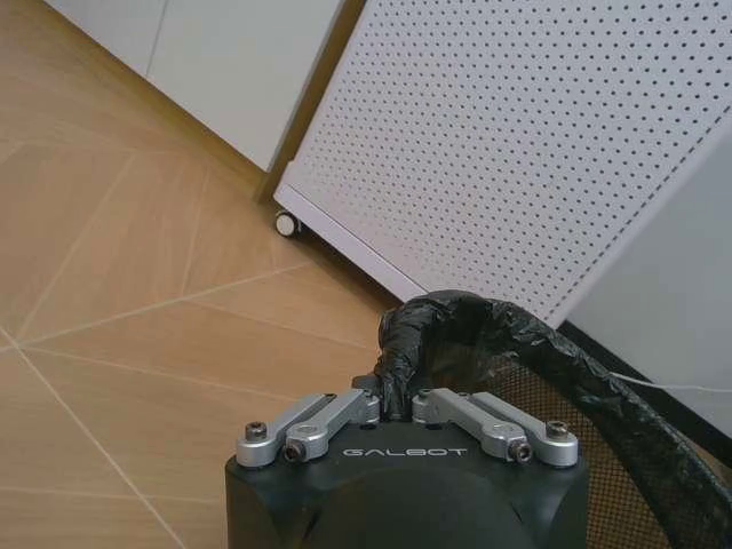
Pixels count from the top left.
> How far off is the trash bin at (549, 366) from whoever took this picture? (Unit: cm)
26.5 cm
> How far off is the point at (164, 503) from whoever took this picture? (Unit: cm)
38.6 cm
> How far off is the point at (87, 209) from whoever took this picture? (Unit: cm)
66.0 cm
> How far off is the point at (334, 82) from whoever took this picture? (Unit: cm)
77.6 cm
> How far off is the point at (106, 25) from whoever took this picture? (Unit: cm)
104.0 cm
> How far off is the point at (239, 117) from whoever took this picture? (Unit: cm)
91.1 cm
